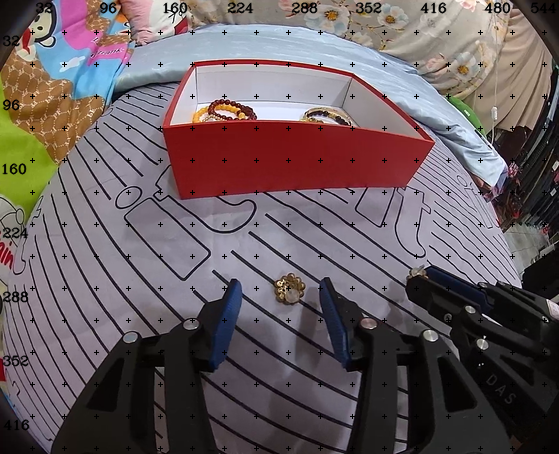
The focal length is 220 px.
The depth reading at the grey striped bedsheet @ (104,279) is 11 centimeters.
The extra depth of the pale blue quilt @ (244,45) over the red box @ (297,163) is 24 centimeters.
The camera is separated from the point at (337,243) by 15 centimeters.
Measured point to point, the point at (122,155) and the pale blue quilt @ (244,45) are 44 centimeters apart.
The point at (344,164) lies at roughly 16 centimeters from the camera.
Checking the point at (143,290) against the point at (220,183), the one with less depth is the point at (143,290).
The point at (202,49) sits 34 centimeters from the camera.
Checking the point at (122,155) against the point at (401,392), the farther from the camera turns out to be the point at (122,155).
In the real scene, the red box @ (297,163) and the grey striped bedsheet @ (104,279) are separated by 16 centimeters, point to point.
